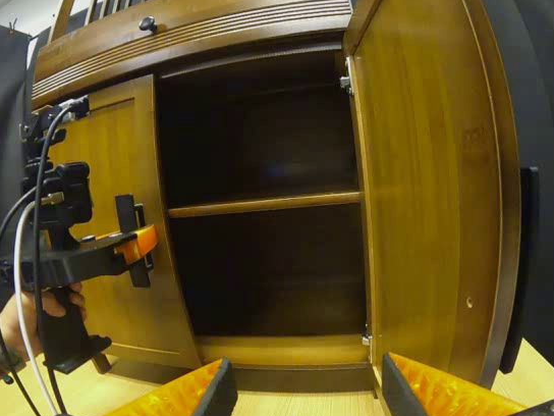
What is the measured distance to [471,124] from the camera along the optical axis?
0.119m

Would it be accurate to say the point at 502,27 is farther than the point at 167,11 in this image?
Yes

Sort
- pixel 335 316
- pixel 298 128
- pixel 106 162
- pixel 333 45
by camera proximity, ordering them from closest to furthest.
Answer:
pixel 333 45 → pixel 106 162 → pixel 335 316 → pixel 298 128

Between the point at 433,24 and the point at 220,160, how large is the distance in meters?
0.667

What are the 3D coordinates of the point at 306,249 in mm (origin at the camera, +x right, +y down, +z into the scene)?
(69, 113, 772)

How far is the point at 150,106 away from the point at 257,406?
0.561 metres

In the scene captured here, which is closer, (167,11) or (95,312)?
(167,11)

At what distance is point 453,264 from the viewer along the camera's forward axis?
152 mm

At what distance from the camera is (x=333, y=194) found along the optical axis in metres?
0.375

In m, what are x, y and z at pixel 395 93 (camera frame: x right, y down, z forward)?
(0.086, -0.095, 0.213)

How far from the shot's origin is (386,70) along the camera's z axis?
0.220 metres

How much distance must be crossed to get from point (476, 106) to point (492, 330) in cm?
11.0

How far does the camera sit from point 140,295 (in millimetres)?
470

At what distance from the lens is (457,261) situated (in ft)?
0.481

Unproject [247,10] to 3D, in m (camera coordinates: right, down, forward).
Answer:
(-0.044, -0.305, 0.367)

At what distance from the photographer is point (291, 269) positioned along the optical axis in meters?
0.789

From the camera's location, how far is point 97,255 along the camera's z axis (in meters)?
0.250

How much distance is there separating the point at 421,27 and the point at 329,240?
646mm

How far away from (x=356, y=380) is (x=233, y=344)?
231mm

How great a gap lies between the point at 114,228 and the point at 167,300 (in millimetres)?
149

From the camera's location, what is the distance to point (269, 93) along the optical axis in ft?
2.293

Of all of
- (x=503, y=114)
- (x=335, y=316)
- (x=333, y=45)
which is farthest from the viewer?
(x=335, y=316)

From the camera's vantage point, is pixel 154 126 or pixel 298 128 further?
pixel 298 128
